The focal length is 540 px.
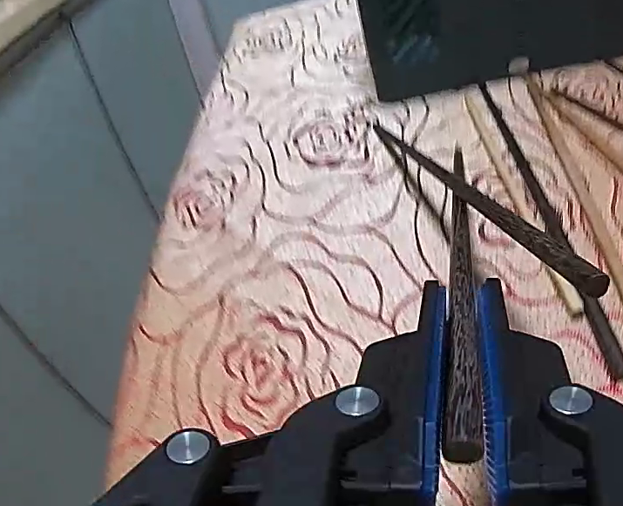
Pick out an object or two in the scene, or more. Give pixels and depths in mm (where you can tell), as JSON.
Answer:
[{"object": "rose-patterned tablecloth", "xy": [298, 286], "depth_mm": 266}, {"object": "dark speckled chopstick", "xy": [461, 278]}]

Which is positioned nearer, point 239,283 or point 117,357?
point 239,283

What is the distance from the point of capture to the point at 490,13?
0.32m

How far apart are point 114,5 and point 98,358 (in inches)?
25.14

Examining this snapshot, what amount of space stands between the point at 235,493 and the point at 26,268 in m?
0.69

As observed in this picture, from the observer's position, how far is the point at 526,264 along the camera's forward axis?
0.761 feet

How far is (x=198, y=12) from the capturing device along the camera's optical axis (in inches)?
47.09

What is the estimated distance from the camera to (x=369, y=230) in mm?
281

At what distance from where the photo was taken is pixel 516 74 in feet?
1.16

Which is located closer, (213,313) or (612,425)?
(612,425)

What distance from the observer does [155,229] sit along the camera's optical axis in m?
1.04

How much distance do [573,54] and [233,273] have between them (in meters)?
0.28

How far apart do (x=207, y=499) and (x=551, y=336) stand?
17.2cm

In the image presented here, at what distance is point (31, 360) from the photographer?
632 millimetres

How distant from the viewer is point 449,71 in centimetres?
35.2

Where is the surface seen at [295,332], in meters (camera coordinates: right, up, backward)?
(-0.008, -0.036, -0.246)

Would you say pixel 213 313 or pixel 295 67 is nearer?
pixel 213 313

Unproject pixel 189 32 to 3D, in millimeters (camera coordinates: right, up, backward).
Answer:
(-325, 522, -1234)
